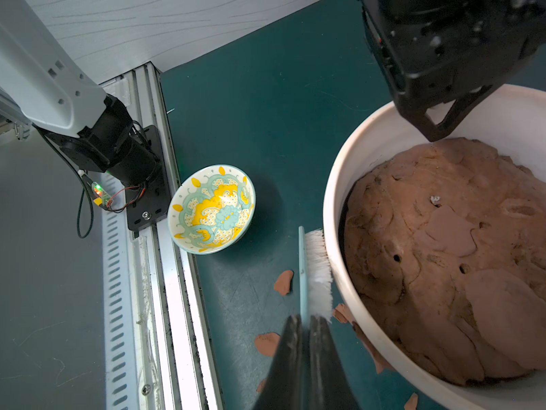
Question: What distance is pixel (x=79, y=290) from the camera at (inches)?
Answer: About 15.7 inches

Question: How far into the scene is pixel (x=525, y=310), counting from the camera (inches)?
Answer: About 5.4 inches

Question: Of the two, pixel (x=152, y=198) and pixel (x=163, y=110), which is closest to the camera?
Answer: Pixel (x=152, y=198)

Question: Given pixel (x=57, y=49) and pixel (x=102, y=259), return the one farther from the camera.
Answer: Pixel (x=102, y=259)

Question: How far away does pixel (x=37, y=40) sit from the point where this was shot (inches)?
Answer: About 9.7 inches

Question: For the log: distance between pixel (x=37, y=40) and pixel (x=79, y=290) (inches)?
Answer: About 12.6 inches

